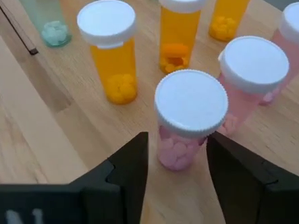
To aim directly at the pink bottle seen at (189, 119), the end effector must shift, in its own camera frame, up.
